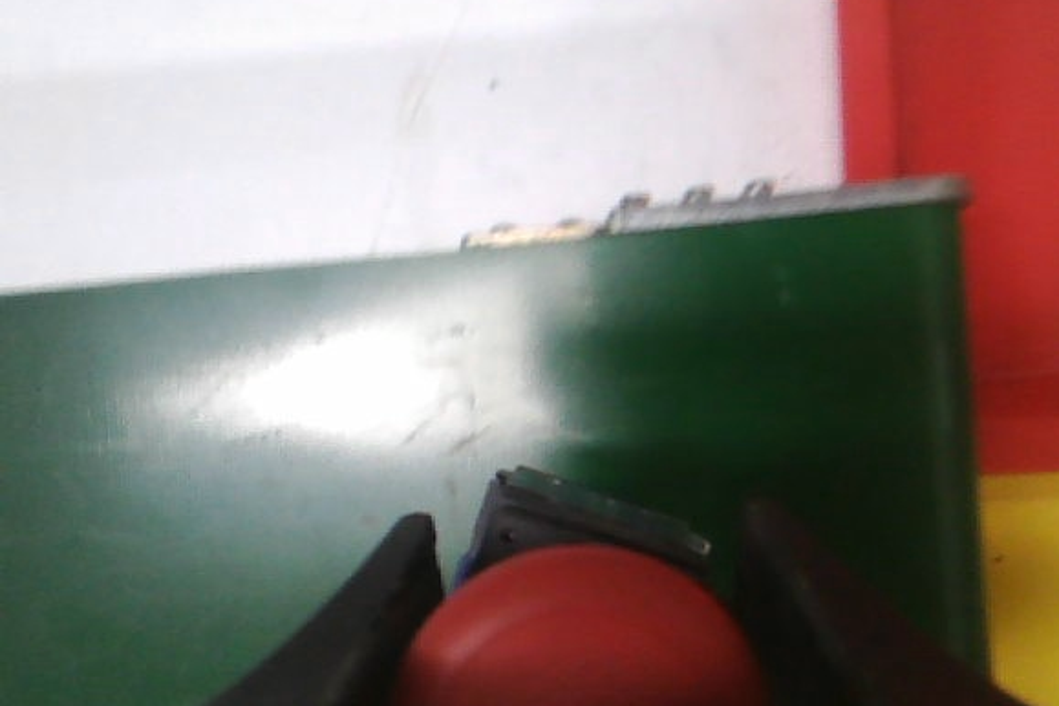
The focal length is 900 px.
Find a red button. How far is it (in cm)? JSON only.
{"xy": [577, 666], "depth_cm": 8.2}
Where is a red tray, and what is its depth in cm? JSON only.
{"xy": [1043, 156], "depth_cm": 26.0}
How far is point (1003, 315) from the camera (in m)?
0.257
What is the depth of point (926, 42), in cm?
26.3
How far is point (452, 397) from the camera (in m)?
0.198
